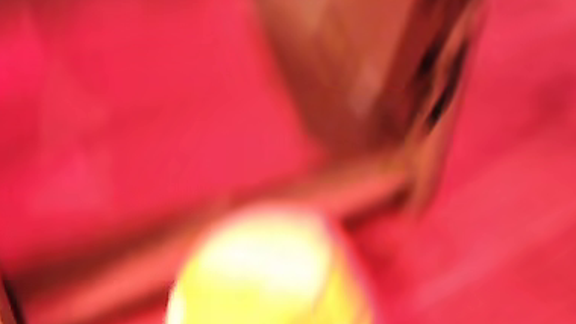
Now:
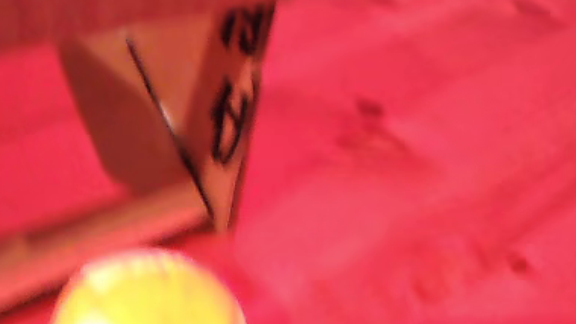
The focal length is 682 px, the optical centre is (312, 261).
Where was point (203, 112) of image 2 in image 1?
[406, 67]
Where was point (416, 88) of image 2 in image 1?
out of view
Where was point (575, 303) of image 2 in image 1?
out of view
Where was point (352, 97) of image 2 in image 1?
[542, 77]
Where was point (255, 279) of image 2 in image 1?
[462, 248]
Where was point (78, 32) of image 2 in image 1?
out of view
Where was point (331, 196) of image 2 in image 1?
[534, 168]
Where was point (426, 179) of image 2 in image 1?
out of view
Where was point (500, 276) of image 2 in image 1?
out of view
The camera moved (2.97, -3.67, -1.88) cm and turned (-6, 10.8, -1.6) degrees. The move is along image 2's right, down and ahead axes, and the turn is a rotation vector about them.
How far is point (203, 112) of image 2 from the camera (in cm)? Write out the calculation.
Same point in image 1: (406, 67)
Lens distortion: small
Without the rotation = (406, 67) rotated by (6, -10.8, 1.6) degrees = (284, -10)
Parallax in y = -10 − 112 = -122 px
Pixels from centre = -10 − 261 = -271 px
Depth = (focal length × move down − pixels from centre × move ahead) ÷ parallax = (682 × (-3.67) − (-271) × (-1.88)) ÷ (-122) = (-2502.94 − 509.48) ÷ (-122) = -3012.42 ÷ (-122) = 24.7 cm
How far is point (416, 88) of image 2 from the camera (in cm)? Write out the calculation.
Same point in image 1: out of view, so can't triangulate
Estimated depth ≈ 36.9 cm
